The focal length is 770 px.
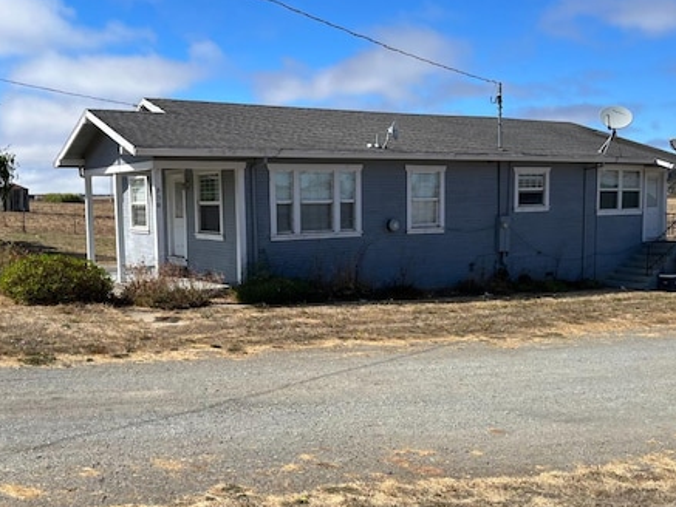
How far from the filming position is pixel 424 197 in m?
16.0

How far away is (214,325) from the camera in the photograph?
10696 mm

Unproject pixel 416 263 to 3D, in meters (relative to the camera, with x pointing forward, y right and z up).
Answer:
(15.87, 1.62, -0.21)

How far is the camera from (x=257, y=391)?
706cm

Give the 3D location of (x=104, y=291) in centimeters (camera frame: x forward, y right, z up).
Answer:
(1235, -377, -61)

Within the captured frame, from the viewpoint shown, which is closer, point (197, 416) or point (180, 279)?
point (197, 416)

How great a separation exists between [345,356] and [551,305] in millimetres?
6347

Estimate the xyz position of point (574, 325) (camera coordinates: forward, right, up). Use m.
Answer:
(11.70, 3.57, -1.09)

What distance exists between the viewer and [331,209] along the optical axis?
14.7m

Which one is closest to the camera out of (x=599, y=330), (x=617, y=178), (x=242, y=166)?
(x=599, y=330)

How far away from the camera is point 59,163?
16.9 m

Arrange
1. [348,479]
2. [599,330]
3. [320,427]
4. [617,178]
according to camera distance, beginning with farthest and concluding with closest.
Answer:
1. [617,178]
2. [599,330]
3. [320,427]
4. [348,479]

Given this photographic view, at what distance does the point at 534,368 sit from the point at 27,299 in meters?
7.66

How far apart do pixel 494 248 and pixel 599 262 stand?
11.4 ft

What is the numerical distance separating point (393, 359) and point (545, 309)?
5389 millimetres

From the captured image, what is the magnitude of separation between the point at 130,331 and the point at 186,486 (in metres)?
5.64

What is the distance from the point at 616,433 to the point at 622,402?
1.09 meters

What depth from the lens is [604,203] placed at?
18835 mm

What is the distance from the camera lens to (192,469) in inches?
193

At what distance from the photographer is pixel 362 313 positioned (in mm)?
12310

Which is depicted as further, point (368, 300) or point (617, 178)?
point (617, 178)

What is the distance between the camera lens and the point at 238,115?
16183 millimetres

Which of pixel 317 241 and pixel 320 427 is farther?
pixel 317 241
